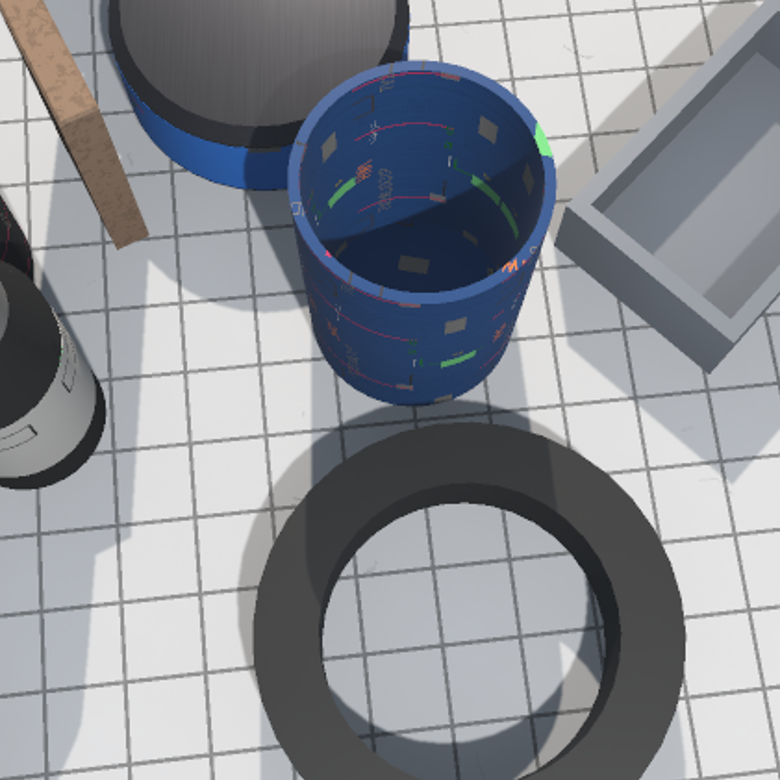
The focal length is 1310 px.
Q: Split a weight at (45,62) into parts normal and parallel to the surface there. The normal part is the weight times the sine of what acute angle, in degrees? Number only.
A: 90
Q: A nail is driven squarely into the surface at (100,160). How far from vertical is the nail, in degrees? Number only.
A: 90
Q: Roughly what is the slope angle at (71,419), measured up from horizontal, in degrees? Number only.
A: 90
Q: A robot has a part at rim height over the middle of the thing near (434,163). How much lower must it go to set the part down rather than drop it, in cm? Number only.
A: 8
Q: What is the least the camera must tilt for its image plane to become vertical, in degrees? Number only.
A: 72
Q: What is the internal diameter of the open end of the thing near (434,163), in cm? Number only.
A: 6
